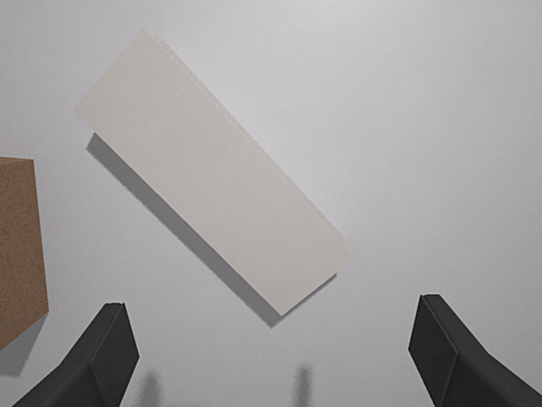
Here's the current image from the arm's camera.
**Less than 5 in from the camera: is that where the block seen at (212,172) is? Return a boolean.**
False

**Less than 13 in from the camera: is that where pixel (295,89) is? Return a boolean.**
True

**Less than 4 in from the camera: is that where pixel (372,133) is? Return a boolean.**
False

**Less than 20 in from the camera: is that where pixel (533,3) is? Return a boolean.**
True

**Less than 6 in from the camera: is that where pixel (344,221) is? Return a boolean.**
False

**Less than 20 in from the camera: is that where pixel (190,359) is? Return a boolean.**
True

